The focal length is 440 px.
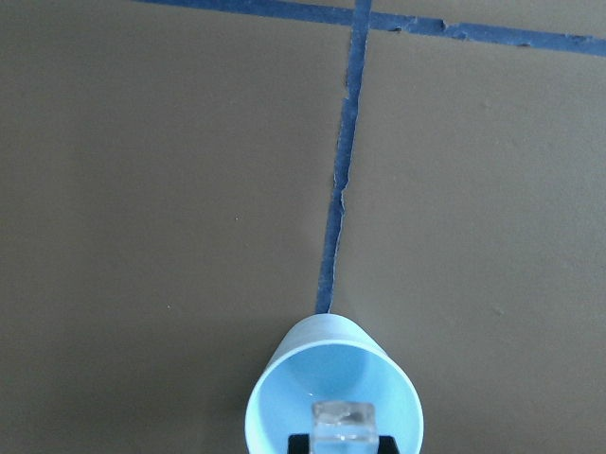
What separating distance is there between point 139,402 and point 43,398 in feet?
0.201

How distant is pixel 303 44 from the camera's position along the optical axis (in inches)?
10.14

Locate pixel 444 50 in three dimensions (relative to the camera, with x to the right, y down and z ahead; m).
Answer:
(0.082, -0.103, 0.257)

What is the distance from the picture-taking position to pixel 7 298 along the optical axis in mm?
270

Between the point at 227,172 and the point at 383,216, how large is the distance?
0.098 m

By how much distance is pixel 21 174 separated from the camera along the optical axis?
265 mm

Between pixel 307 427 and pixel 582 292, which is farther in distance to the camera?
pixel 582 292

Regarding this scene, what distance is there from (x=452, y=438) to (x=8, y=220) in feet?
0.999

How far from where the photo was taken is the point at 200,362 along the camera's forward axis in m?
0.271

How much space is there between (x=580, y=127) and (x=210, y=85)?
0.221 m

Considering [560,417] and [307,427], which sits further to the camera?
[560,417]

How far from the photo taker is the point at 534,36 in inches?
10.06

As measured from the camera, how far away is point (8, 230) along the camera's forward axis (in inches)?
10.51

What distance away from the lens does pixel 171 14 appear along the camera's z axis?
0.257m

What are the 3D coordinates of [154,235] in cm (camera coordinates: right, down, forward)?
(-9.1, 0.6, 26.6)

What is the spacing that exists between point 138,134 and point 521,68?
0.230 m

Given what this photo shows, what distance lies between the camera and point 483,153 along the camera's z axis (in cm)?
26.0

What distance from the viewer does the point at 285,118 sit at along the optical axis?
0.261 metres

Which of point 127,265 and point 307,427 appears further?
point 127,265

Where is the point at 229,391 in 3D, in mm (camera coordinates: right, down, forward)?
(-46, 103, 272)

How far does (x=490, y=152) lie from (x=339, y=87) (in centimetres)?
9.8
